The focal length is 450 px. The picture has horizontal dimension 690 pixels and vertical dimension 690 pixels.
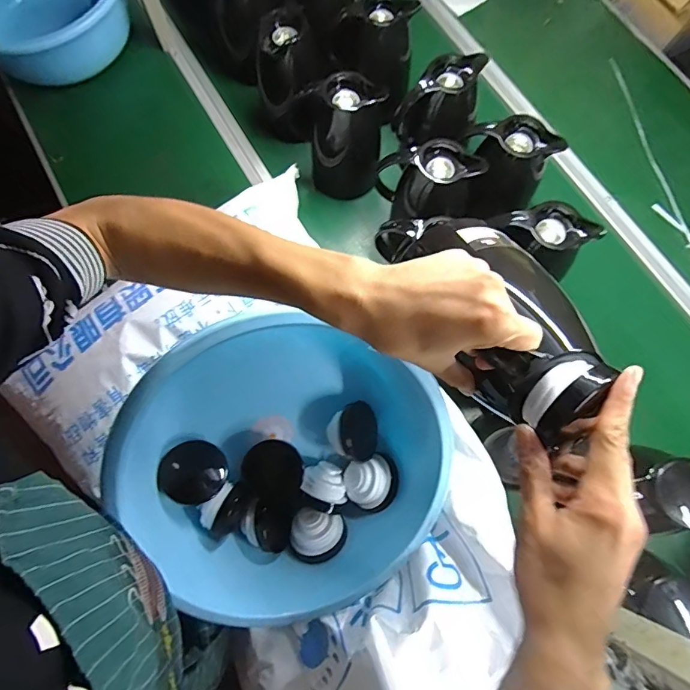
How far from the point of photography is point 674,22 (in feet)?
3.268

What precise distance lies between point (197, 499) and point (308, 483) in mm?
136

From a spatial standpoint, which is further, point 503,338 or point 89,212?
point 89,212

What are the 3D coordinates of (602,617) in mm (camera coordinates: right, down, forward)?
(148, 156, 258)

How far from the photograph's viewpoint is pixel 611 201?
2.836 ft

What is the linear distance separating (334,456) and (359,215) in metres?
0.501

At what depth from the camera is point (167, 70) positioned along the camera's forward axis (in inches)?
37.80

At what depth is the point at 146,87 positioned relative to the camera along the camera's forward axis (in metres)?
0.995

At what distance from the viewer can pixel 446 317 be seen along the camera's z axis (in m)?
0.278

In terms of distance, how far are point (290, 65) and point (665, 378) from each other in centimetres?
94.5

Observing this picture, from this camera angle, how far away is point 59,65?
892mm

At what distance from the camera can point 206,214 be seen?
324mm

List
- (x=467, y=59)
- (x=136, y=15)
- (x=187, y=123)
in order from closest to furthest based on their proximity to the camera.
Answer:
(x=467, y=59) < (x=136, y=15) < (x=187, y=123)

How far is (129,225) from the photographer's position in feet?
1.052

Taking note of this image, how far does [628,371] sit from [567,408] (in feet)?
0.146

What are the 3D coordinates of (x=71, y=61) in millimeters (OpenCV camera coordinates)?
(-547, -566, 897)

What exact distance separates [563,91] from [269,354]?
0.901 meters

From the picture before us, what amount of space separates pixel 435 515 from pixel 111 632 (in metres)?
0.382

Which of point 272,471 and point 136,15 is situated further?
point 136,15

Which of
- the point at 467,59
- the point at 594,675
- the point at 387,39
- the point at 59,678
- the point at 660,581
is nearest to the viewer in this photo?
the point at 59,678

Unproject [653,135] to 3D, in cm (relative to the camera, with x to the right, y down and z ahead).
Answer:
(64.0, -43.5, 93.3)

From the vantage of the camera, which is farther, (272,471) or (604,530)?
(272,471)

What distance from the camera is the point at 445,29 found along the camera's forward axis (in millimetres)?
819
